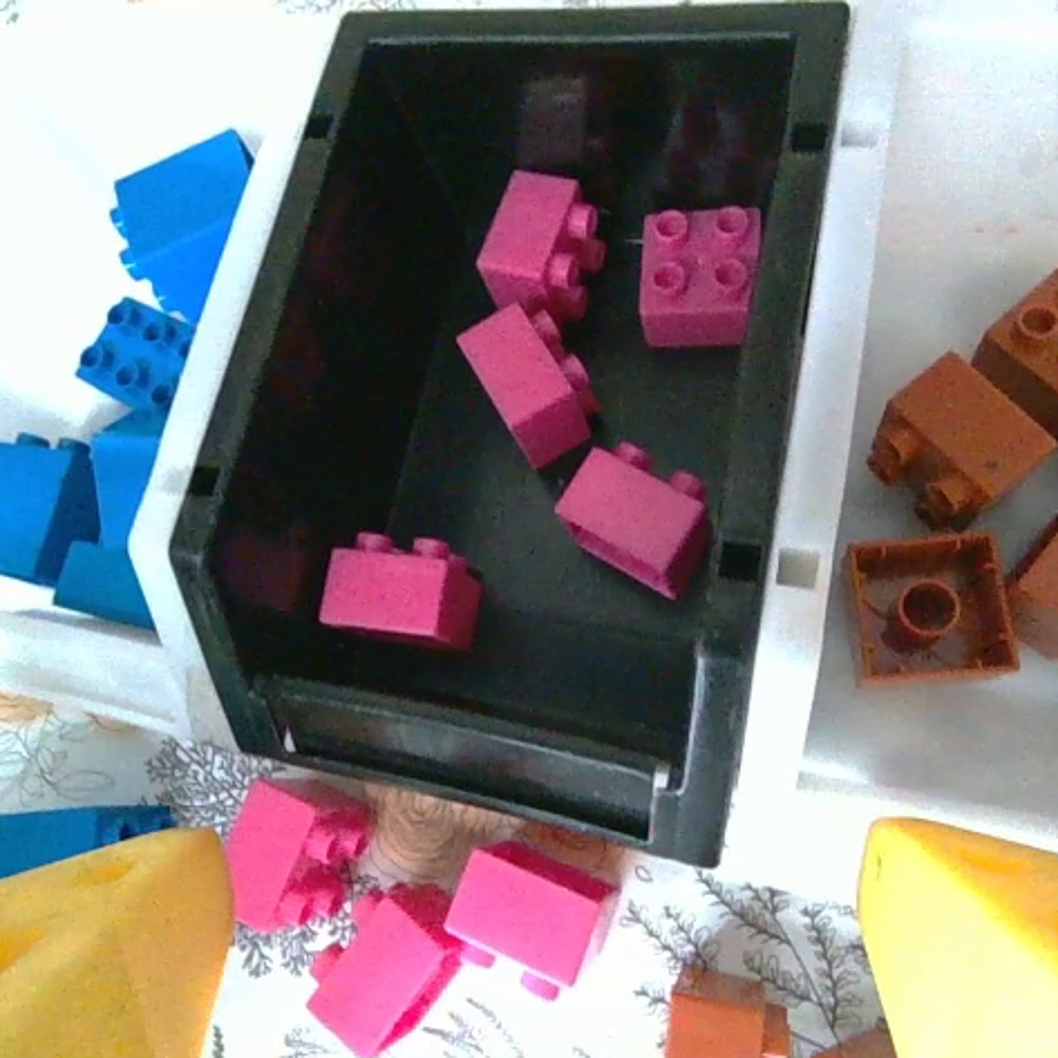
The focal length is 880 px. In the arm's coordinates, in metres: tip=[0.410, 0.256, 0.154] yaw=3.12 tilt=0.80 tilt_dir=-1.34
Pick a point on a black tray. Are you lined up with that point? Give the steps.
Black tray: pixel (258, 446)
Going straight down, the gripper lands at: (659, 852)
Error right in the picture: about -0.080 m
Error up in the picture: about 0.086 m
Picture right, in the arm's axes = (cos(yaw), sin(yaw)) = (cos(3.12), sin(3.12)) = (-1.000, 0.022)
Picture up, in the arm's axes = (-sin(yaw), cos(yaw)) = (-0.022, -1.000)
Move = error right * picture right + error up * picture up = -0.080 * (-1.000, 0.022) + 0.086 * (-0.022, -1.000) = (0.078, -0.088) m
New position = tip + move = (0.410, 0.256) + (0.078, -0.088) = (0.488, 0.168) m
Distance to move = sqrt(0.078^2 + (-0.088)^2) = 0.118 m
Lined up (within 0.02 m)? 0.118 >= 0.02, so no
